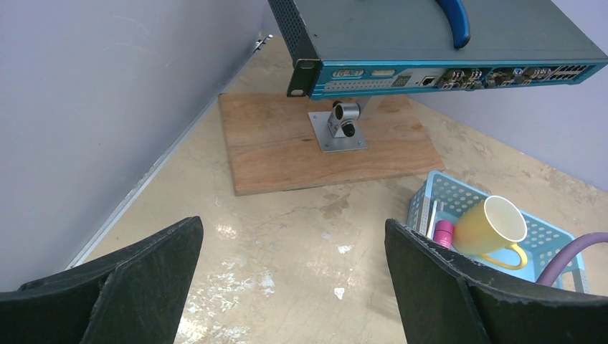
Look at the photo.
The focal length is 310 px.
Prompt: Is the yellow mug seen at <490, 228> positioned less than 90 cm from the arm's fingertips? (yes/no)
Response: yes

